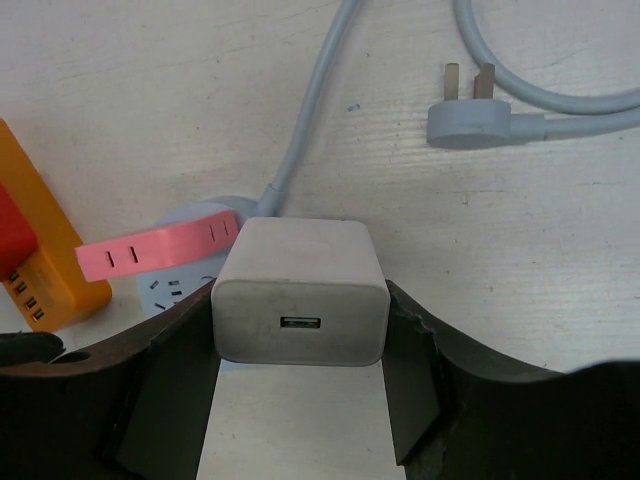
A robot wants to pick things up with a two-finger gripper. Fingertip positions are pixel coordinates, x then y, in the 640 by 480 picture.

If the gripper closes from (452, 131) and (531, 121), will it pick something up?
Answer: No

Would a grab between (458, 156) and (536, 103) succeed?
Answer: No

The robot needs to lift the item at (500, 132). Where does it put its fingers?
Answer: [[485, 168], [491, 82]]

